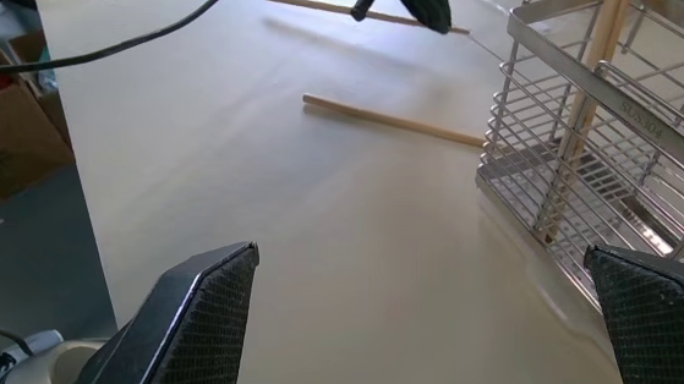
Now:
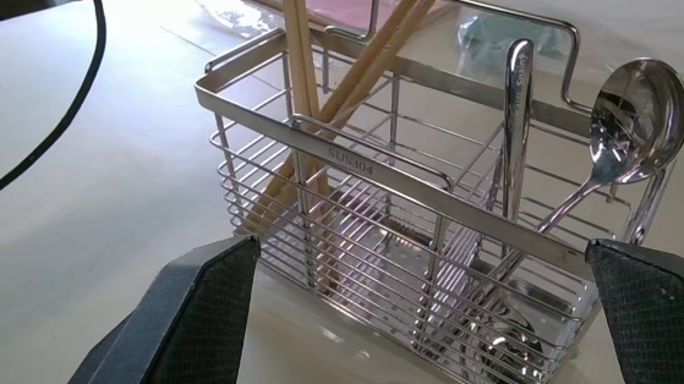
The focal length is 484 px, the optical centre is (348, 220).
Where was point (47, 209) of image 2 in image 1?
[261, 132]
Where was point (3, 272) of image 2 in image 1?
[223, 182]
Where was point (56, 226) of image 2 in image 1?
[268, 150]
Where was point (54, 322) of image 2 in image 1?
[262, 238]
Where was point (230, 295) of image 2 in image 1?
on the gripper
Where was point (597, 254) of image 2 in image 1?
on the gripper
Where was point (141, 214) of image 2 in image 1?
[343, 154]
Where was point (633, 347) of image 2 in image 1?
on the gripper
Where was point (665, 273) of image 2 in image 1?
on the gripper
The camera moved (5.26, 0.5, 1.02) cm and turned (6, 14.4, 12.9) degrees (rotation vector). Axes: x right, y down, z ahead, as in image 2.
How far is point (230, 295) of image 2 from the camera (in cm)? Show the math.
Same point in image 1: it moves with the camera, so can't triangulate
Depth ≈ 8.4 cm
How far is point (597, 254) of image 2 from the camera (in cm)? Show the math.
Same point in image 1: it moves with the camera, so can't triangulate
Depth ≈ 9.9 cm
